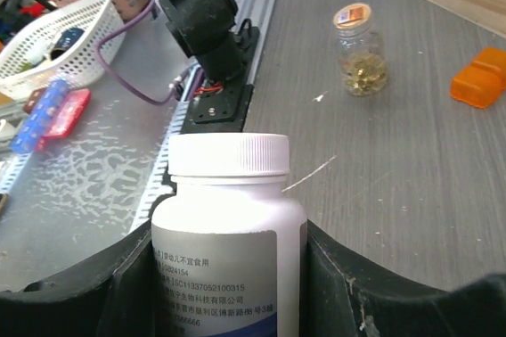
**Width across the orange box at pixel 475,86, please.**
4.3 cm

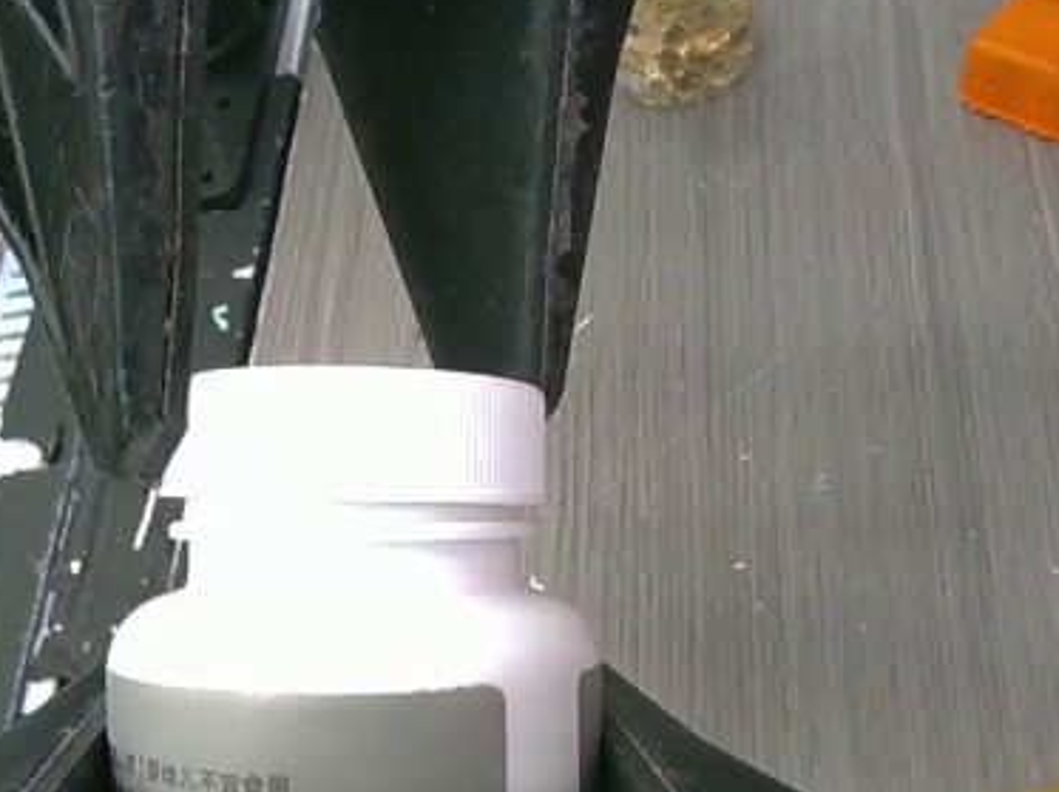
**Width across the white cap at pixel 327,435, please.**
1.2 cm

